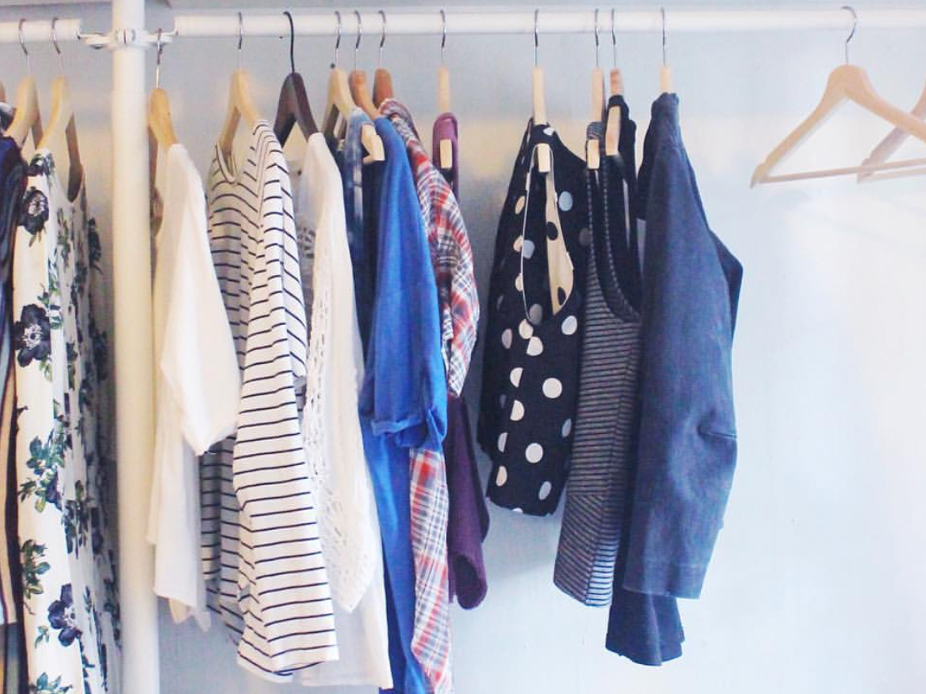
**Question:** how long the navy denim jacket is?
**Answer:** 0.58 m

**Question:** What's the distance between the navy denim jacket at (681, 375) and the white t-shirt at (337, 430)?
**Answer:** 0.40 m

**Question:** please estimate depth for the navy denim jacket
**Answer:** 1.70 m

